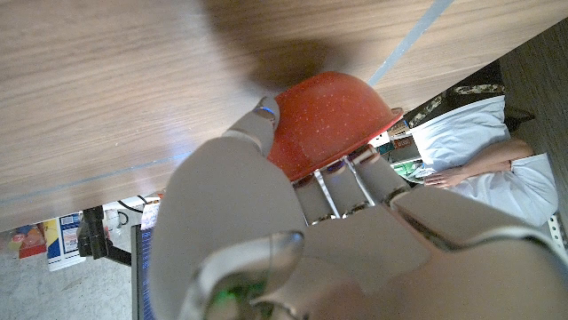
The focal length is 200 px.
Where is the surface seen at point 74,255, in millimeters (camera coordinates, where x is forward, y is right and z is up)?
(814, -869, -325)

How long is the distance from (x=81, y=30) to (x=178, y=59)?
0.046 meters

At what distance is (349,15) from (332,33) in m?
0.016

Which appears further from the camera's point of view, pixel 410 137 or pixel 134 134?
pixel 410 137

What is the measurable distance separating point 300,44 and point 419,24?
0.106 meters

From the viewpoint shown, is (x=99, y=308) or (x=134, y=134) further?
(x=99, y=308)

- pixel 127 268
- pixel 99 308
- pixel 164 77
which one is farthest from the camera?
pixel 127 268

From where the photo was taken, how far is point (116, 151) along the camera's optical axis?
0.245 metres

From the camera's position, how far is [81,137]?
0.193 m

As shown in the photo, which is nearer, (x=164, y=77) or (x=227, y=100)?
(x=164, y=77)

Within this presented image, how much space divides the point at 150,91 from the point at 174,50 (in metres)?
0.049

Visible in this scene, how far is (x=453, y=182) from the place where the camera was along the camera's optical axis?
1.160 meters

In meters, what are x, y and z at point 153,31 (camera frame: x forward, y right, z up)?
(0.109, -0.073, 0.070)

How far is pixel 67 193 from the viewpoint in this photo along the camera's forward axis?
14.15 inches

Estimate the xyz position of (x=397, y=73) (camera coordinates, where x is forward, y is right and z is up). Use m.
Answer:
(0.250, 0.143, 0.113)

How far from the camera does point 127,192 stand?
0.495 metres

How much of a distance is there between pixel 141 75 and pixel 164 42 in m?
0.036

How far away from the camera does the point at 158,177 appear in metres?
0.435

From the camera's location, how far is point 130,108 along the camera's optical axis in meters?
0.171

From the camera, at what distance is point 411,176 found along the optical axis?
1690 mm

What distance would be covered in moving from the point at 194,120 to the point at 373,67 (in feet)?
0.676

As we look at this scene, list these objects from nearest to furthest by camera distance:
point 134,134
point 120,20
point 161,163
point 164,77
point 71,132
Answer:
point 120,20 < point 164,77 < point 71,132 < point 134,134 < point 161,163

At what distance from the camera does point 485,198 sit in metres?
1.086
